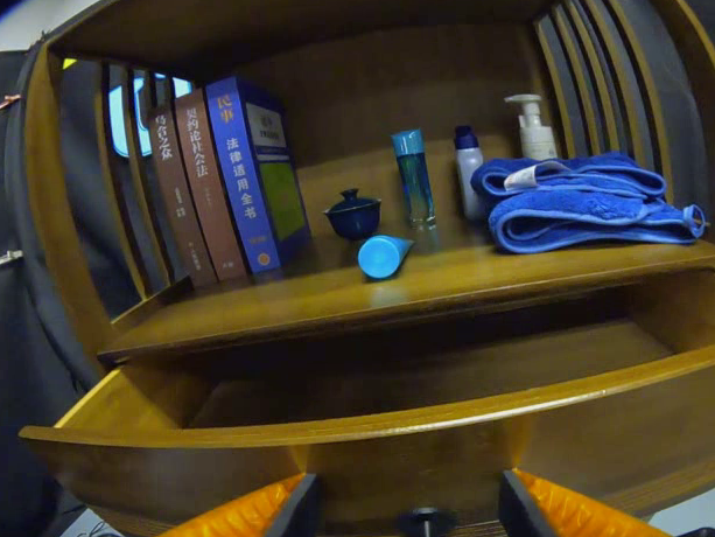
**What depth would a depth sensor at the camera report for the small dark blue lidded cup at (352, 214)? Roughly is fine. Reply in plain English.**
It's roughly 45 centimeters from the lens.

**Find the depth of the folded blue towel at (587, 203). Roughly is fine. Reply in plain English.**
Approximately 24 centimeters.

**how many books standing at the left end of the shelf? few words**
three books

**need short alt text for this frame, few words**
Wooden shelf above an open drawer

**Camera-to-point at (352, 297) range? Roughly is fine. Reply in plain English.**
About 26 centimeters from the camera.

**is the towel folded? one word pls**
Yes

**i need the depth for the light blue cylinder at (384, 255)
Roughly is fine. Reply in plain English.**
About 29 centimeters.

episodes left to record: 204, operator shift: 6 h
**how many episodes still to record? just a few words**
204 episodes

